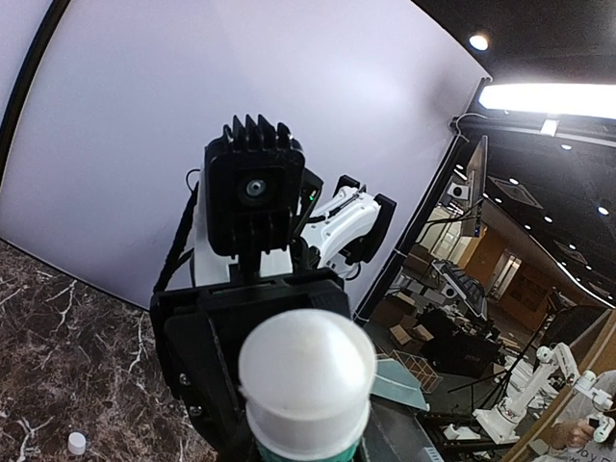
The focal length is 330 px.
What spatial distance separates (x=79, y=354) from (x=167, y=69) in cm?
57.5

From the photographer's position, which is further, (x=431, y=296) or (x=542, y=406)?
(x=542, y=406)

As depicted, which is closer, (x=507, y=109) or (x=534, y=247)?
(x=507, y=109)

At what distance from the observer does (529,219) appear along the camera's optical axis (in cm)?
487.5

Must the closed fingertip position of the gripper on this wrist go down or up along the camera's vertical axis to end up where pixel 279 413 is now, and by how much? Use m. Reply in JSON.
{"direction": "up", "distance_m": 0.027}

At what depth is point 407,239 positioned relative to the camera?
82.0 cm

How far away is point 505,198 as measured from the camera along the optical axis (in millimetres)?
5091

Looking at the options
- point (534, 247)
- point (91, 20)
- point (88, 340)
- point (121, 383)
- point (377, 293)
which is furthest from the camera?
point (534, 247)

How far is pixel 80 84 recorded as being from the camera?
0.560 meters

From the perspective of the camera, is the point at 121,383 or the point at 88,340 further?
the point at 88,340

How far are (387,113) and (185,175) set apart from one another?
0.478m

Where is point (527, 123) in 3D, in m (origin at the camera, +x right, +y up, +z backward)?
(0.444, 0.211, -0.514)

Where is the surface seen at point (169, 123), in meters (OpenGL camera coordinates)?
(-0.273, 0.228, -0.633)

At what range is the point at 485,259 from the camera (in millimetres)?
5231

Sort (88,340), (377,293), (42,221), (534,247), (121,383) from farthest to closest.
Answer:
(534,247) → (377,293) → (42,221) → (88,340) → (121,383)

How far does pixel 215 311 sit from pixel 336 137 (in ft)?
2.080

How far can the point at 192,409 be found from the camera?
0.130 metres

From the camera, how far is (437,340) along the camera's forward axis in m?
3.290

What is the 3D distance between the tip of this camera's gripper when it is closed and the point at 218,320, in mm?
65

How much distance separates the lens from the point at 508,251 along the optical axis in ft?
16.789

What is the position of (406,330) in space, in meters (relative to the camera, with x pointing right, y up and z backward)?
(1.201, -1.107, -3.482)

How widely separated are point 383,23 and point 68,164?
788 millimetres

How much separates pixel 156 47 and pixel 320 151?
0.428m

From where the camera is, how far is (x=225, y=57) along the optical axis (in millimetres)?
614

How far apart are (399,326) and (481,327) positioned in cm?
104.2

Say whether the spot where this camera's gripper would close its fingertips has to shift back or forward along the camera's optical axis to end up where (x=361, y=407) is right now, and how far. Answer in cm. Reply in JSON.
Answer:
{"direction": "back", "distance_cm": 4.3}

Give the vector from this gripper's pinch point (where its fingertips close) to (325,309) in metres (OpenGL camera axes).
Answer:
(0.009, 0.018, -0.058)
